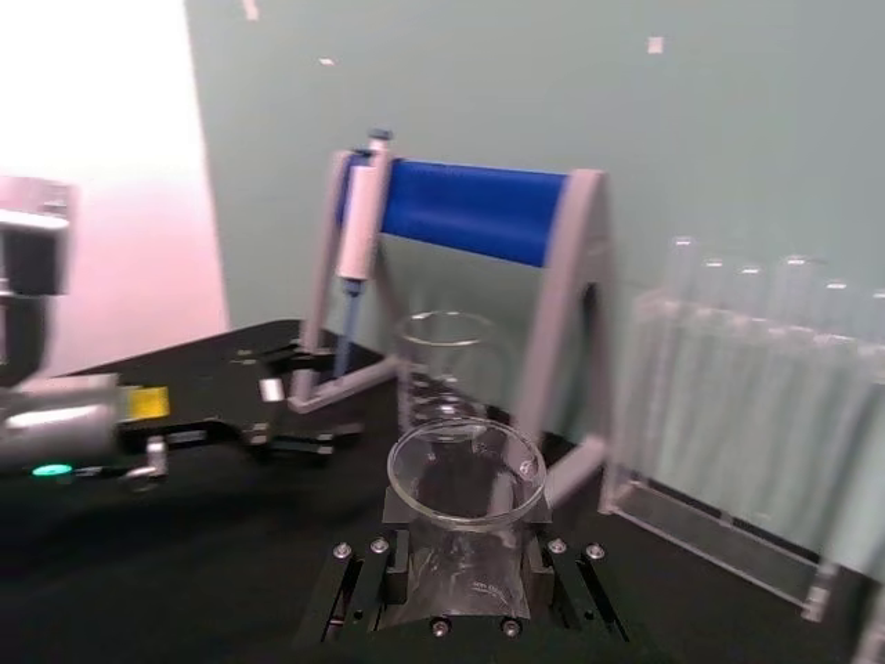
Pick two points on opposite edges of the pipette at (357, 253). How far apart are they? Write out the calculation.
True size ≈ 3.2 cm
Edge pixels: (340, 251), (374, 256)
Apparent size = sqrt((374 - 340)^2 + (256 - 251)^2) = 34 px
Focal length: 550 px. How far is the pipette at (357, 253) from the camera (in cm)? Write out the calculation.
Depth = focal length * true size / apparent size = 550 * 3.2 / 34 = 51.8 cm
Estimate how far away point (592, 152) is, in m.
0.46
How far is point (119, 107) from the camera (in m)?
0.87
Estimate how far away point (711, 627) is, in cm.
34.8
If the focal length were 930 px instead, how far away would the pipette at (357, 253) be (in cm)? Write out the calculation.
Depth = focal length * true size / apparent size = 930 * 3.2 / 34 = 87.5 cm
